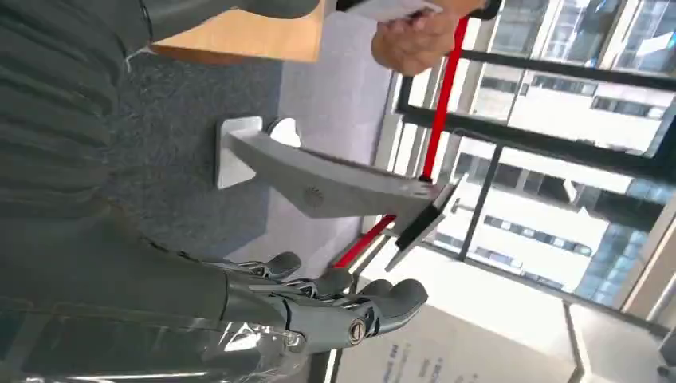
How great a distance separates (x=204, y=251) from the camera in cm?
178.1

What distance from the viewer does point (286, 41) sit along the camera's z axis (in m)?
0.609

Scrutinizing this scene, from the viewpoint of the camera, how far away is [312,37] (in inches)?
26.11
